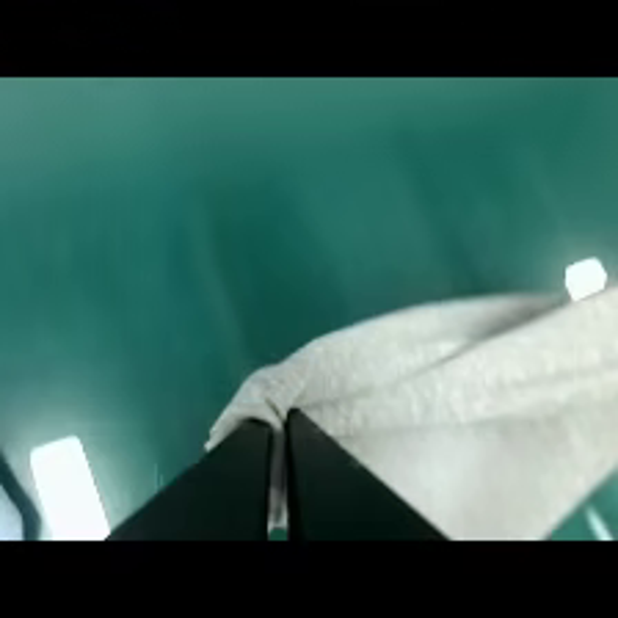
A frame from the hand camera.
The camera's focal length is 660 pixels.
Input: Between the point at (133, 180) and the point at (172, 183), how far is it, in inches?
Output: Around 1.3in, point to point.
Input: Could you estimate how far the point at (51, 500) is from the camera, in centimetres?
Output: The point at (51, 500) sits about 46.1cm away.
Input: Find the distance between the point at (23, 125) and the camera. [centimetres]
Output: The camera is 54.1cm from the point at (23, 125).
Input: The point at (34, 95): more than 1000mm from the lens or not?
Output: No
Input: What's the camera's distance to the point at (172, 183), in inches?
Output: Approximately 22.0in.
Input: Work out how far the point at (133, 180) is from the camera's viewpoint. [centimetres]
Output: Its depth is about 55.4cm.
